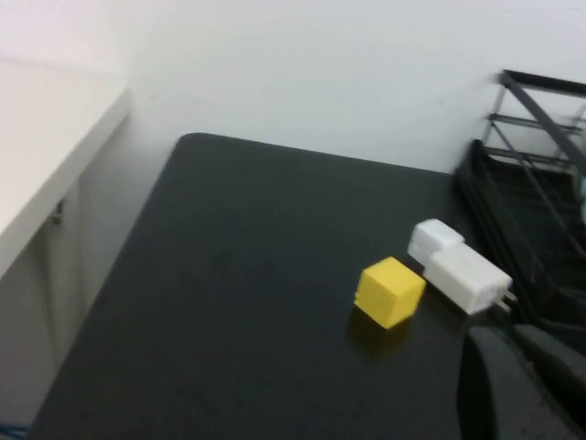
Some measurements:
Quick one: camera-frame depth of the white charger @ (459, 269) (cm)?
Approximately 47.9 centimetres.

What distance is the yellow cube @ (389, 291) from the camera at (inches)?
It's about 17.0 inches away.

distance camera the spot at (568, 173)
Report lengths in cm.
About 73.3 centimetres.

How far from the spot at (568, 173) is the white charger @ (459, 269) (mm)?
Just about 352 millimetres.

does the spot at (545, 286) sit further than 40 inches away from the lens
no

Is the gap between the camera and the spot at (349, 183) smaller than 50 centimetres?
no

